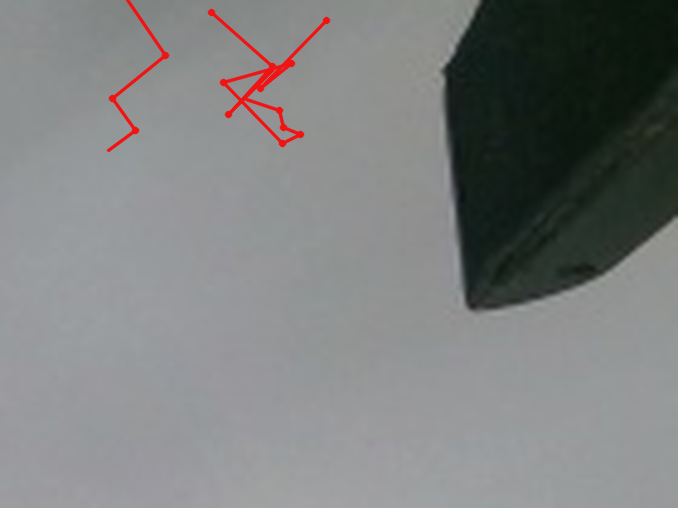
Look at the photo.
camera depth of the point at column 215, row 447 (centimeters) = 20
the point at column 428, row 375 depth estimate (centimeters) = 20
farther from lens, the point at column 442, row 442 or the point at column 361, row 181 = point at column 442, row 442
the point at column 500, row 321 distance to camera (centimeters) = 19
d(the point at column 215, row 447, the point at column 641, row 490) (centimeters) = 8
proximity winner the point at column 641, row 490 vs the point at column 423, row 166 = point at column 423, row 166
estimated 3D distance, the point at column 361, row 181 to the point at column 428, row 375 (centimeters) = 4
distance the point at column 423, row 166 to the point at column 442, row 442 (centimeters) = 6
